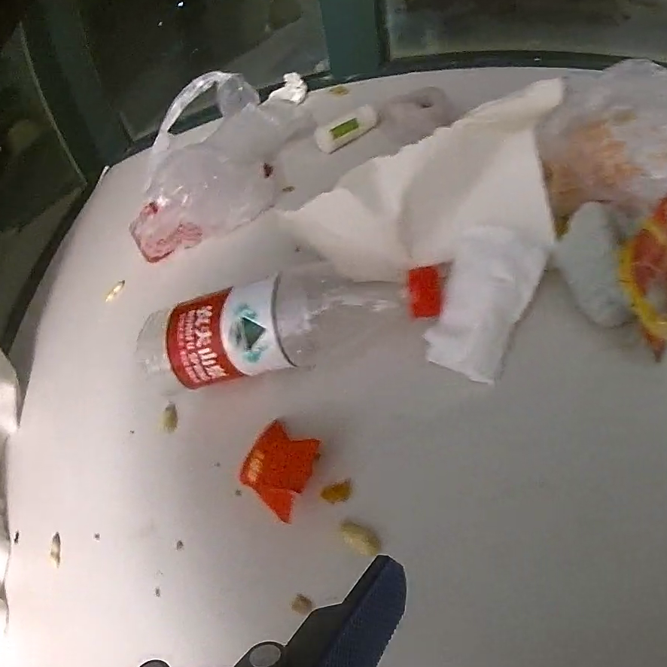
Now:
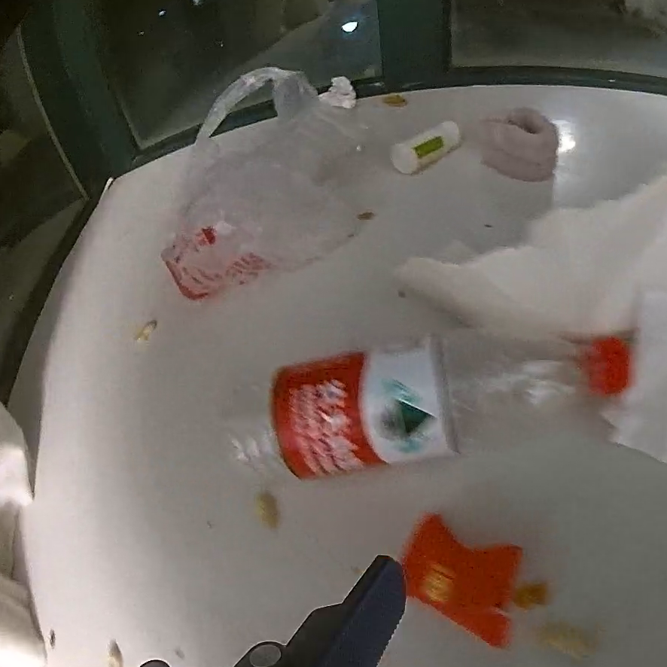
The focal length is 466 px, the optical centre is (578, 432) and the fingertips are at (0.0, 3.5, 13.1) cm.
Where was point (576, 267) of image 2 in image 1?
[389, 205]
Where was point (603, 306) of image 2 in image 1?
[424, 239]
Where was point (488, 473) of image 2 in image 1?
[326, 386]
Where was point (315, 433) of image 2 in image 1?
[191, 346]
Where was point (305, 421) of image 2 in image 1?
[186, 338]
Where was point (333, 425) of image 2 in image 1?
[202, 339]
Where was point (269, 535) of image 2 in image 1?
[167, 438]
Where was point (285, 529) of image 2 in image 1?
[178, 433]
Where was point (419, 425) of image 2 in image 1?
[258, 338]
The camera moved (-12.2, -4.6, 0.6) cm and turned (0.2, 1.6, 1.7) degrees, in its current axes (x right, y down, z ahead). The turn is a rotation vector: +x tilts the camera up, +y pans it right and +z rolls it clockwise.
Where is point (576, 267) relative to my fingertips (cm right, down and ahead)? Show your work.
In image 1: (389, 205)
Lens distortion: too large to triangulate
Depth by eye: about 22.2 cm
Right of the camera: about -0.1 cm
Down from the camera: about -8.2 cm
From the fingertips = (right, down, depth) - fingertips = (-0.1, -8.2, 22.2) - (0.0, 3.5, 13.1) = (-0.1, -11.7, 9.1) cm
Between the fingers? no
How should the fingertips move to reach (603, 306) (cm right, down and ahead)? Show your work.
In image 1: (424, 239)
Lens distortion: too large to triangulate
Depth by eye: about 25.6 cm
Right of the camera: about 1.4 cm
Down from the camera: about -7.1 cm
From the fingertips = (right, down, depth) - fingertips = (1.4, -7.1, 25.6) - (0.0, 3.5, 13.1) = (1.4, -10.6, 12.5) cm
Between the fingers? no
